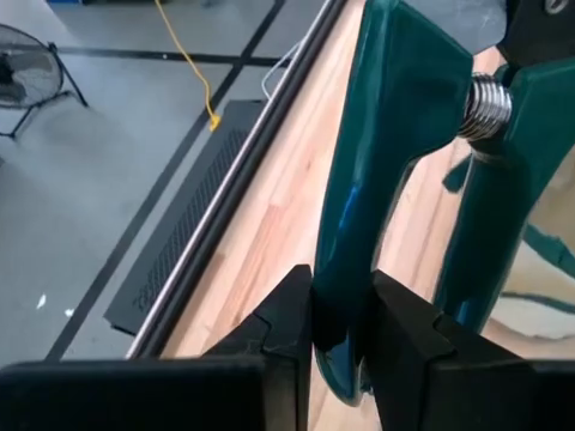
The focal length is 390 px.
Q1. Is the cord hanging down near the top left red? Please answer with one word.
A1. No

Q2. Work out whether the spot at column 85, row 38 or the spot at column 347, row 254 is the more distant one. Format: JSON
A2. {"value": "spot at column 85, row 38"}

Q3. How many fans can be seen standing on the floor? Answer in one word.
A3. One

Q4. Would you say the spot at column 303, row 158 is behind the spot at column 125, row 177, depth-wise, from the camera's view? Format: JSON
A4. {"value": false}

Q5. Which of the two, the spot at column 30, row 127 or the pruning shears near column 395, row 156, is further from the camera? Format: JSON
A5. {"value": "spot at column 30, row 127"}

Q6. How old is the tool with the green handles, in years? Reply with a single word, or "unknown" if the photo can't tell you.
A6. Unknown

Q7. Depth reading at the spot at column 359, row 95? Report lengths in centimetres. Format: JSON
A7. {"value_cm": 6.7}

